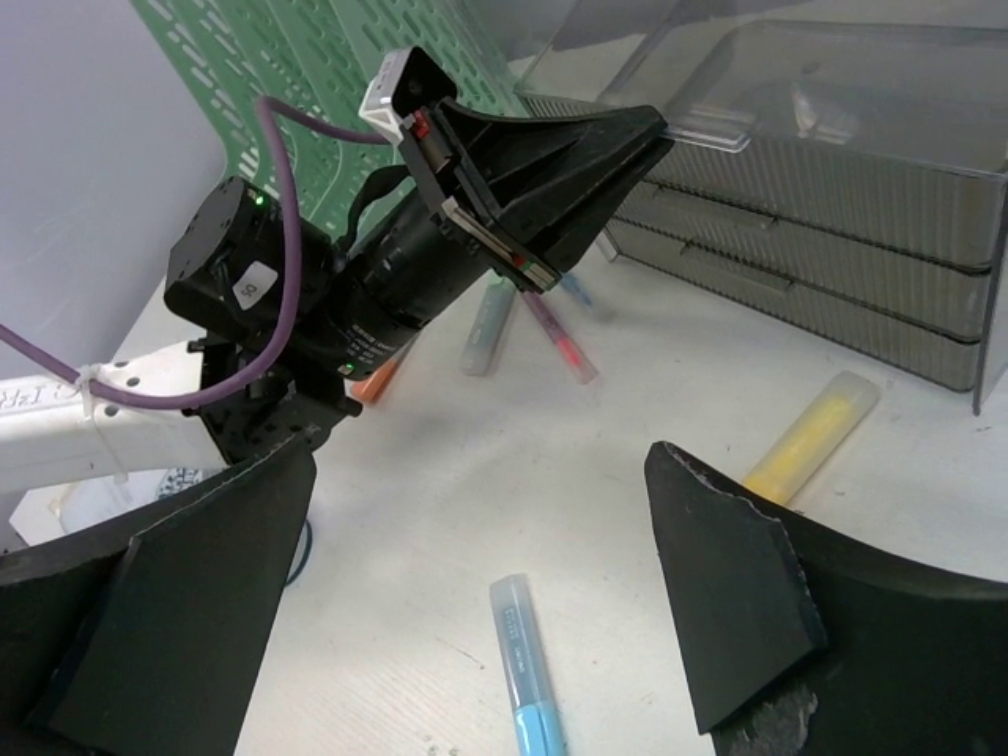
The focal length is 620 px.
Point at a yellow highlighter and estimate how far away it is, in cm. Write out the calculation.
Position in the image: (810, 441)
Endpoints: (794, 421), (832, 454)
Apparent size = sqrt((832 - 794)**2 + (454 - 421)**2) = 50 px
Actual size ~ 2.5 cm
Depth = focal length * actual size / apparent size = 620 * 2.5 / 50 = 31.0 cm
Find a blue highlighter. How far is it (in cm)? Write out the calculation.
Position in the image: (528, 670)
Endpoints: (506, 671), (545, 664)
Apparent size = sqrt((545 - 506)**2 + (671 - 664)**2) = 40 px
Actual size ~ 2.2 cm
Depth = focal length * actual size / apparent size = 620 * 2.2 / 40 = 34.1 cm
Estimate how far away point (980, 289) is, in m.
0.228
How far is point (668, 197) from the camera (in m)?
0.338
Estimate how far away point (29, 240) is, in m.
0.798
